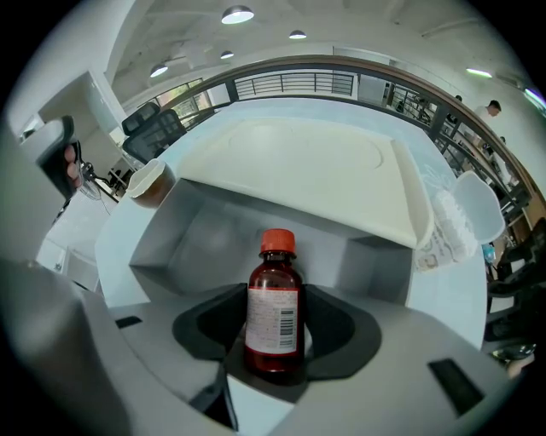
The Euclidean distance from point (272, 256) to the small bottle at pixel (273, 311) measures 3.9 centimeters.
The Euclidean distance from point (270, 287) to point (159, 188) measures 26.4 centimeters.
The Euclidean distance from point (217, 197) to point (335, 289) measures 19.2 centimeters.
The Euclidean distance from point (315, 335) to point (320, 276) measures 5.6 centimeters.
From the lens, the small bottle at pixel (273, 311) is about 7.6 centimeters away.
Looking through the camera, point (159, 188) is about 19.3 centimeters away.
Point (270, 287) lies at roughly 8.3 centimeters from the camera.
